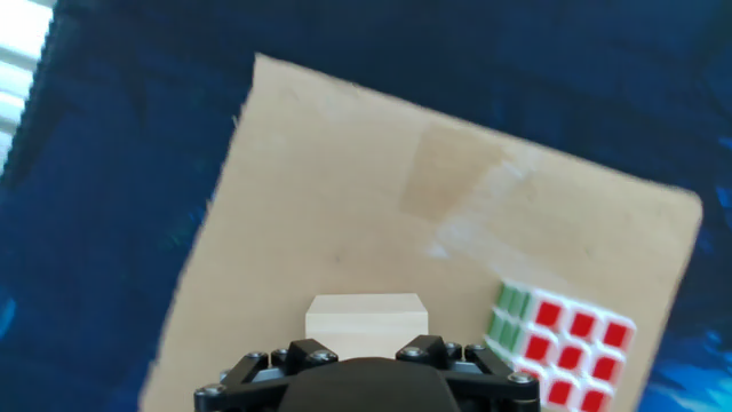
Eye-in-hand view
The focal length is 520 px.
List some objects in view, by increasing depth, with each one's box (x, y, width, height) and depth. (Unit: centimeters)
1. wooden block: [305, 294, 123, 65]; 23.6 cm
2. Rubik's cube: [485, 282, 151, 130]; 26.5 cm
3. brown cardboard sheet: [141, 56, 560, 356]; 31.4 cm

